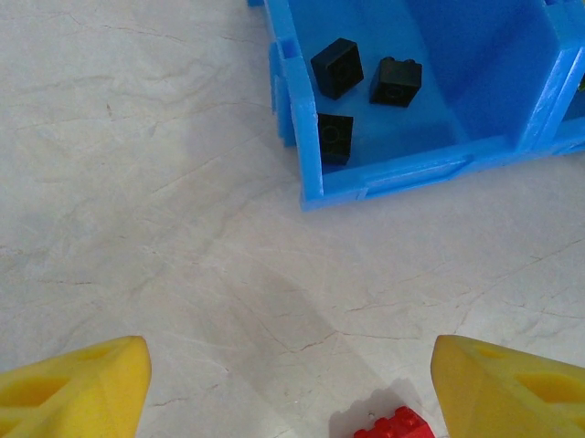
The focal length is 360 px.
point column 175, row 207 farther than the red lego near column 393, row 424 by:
1.8 in
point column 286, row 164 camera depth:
11.3 in
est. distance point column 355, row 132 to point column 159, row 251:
7.0 in
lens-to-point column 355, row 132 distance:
11.3 in
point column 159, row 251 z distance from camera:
10.6 in
